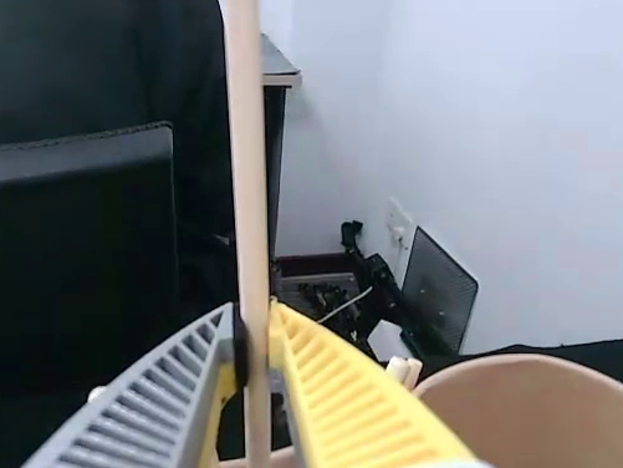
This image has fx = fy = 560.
Of the pair the surface at x=406, y=219 and the surface at x=383, y=412, the one farther out is the surface at x=406, y=219.
The vector from the surface at x=323, y=201 to the surface at x=14, y=154 has a length of 1321mm.
From the viewpoint of this photo, the surface at x=432, y=82 is 1190mm away.
